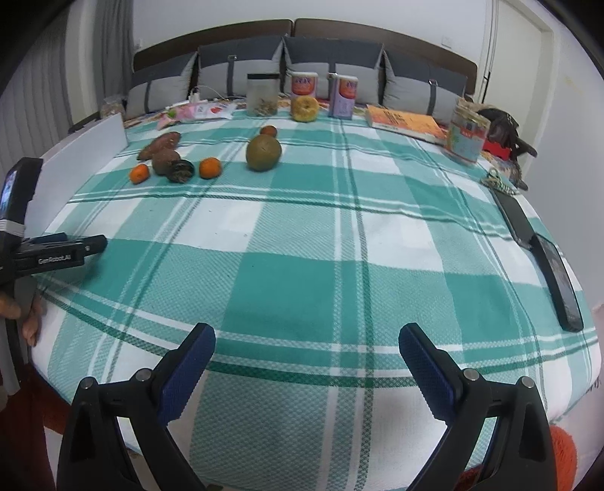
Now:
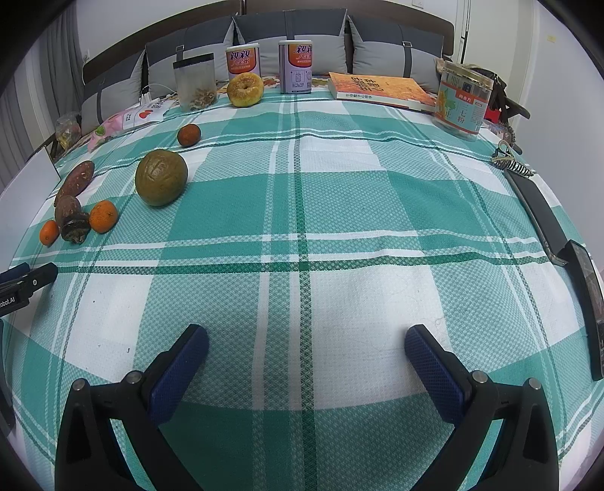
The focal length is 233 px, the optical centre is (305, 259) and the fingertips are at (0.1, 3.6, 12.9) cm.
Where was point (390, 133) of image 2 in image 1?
[408, 155]
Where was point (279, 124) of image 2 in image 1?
[333, 138]
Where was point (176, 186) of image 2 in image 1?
[276, 159]
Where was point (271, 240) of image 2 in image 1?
[339, 196]
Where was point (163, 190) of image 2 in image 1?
[269, 159]
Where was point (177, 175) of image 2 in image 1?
[278, 153]
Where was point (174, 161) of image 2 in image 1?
[277, 144]
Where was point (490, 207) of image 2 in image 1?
[471, 205]
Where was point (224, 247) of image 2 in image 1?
[312, 195]
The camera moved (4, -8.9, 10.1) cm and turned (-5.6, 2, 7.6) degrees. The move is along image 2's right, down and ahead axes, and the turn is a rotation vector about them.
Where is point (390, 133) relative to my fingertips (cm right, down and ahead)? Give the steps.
Same point in image 1: (408, 155)
Lens distortion: too large to triangulate
Depth ≈ 25.5 cm
Right of the camera ≈ 11.0 cm
Down from the camera ≈ -16.4 cm
From the fingertips = (right, down, depth) − fingertips = (11.0, -16.4, 25.5) − (0.1, 3.6, 12.9) = (10.9, -20.0, 12.6) cm
Between the fingers? no
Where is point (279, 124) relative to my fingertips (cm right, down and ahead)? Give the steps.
Same point in image 1: (333, 138)
Lens distortion: too large to triangulate
Depth ≈ 26.7 cm
Right of the camera ≈ -3.4 cm
Down from the camera ≈ -17.8 cm
From the fingertips = (right, down, depth) − fingertips = (-3.4, -17.8, 26.7) − (0.1, 3.6, 12.9) = (-3.5, -21.4, 13.8) cm
Between the fingers? no
